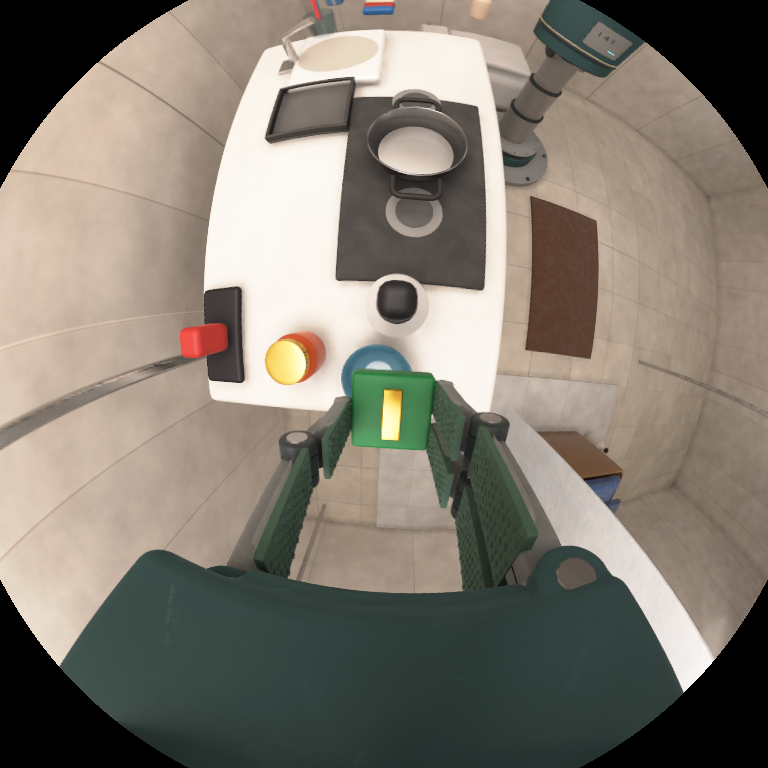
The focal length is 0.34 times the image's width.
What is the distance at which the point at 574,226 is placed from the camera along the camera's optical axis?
100.7cm

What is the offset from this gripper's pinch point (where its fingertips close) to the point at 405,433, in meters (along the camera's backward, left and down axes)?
(-0.020, -0.011, 0.007)

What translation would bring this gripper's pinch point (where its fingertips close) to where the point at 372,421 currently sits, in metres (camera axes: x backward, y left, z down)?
(-0.018, 0.013, -0.002)

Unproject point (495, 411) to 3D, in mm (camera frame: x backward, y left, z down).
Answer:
(-1330, -611, 151)

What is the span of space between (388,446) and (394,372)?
0.057 meters

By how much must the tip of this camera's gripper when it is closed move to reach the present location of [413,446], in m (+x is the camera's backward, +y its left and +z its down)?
(-0.022, -0.018, 0.018)

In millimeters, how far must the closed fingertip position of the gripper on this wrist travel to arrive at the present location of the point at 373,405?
24

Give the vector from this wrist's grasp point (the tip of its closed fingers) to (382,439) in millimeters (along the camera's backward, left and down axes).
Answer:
(-19, 6, 11)

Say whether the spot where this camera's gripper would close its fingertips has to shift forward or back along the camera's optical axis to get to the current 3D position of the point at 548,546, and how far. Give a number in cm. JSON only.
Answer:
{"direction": "back", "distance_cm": 12.4}

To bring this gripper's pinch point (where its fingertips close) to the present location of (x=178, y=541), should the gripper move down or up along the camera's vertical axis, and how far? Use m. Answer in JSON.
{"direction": "down", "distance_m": 0.440}

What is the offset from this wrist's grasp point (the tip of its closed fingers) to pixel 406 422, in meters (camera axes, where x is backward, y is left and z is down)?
(-0.017, -0.012, -0.002)

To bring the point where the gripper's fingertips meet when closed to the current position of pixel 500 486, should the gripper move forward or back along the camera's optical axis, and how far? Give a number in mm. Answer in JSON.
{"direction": "back", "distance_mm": 101}

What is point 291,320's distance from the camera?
41.3 cm

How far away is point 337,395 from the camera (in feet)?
1.463

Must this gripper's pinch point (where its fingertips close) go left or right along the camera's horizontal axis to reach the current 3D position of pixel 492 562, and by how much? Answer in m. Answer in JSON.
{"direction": "right", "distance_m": 0.030}

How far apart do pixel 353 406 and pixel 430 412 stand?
2.23 inches

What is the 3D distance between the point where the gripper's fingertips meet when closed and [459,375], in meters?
0.285

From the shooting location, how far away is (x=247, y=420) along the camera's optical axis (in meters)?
0.991

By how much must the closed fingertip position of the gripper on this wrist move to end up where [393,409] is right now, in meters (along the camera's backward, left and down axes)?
(-0.012, -0.002, -0.012)

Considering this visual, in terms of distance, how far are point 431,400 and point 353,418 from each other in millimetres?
59
